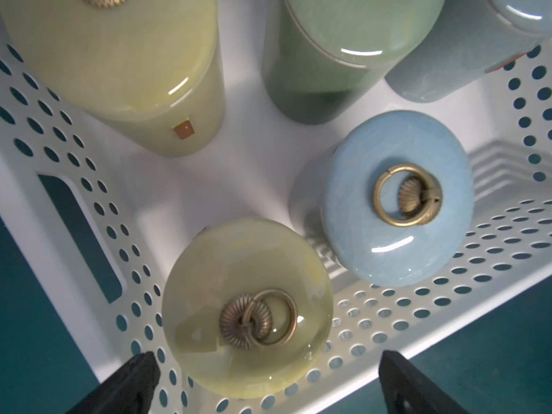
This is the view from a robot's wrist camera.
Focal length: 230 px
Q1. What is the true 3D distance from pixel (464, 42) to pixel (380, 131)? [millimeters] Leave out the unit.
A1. 79

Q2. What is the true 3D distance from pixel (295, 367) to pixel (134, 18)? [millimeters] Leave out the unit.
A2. 146

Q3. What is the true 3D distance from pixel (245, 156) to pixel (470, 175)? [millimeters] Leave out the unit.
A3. 137

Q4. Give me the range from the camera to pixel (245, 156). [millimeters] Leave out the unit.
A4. 183

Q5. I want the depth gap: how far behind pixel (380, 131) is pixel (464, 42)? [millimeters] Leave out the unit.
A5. 26

